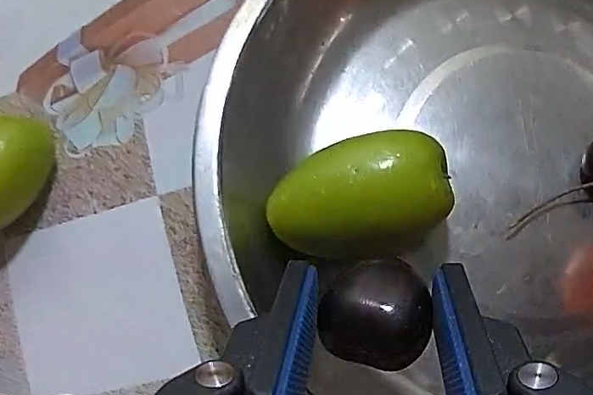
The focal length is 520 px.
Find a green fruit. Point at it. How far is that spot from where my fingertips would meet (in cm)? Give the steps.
Where the fingertips would meet: pixel (367, 275), depth ~ 13.1 cm
Green fruit: pixel (361, 198), depth ~ 14.5 cm
Ahead = object depth - fingertip depth = 14.5 - 13.1 = 1.4 cm
Right of the fingertips ~ -0.2 cm
Down from the fingertips ~ -1.8 cm
Distance = sqrt(ahead**2 + right**2 + down**2) = sqrt(1.4**2 + (-0.2)**2 + (-1.8)**2) = 2.3 cm
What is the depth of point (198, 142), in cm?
14.6
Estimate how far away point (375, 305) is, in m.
0.11
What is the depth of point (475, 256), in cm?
17.3
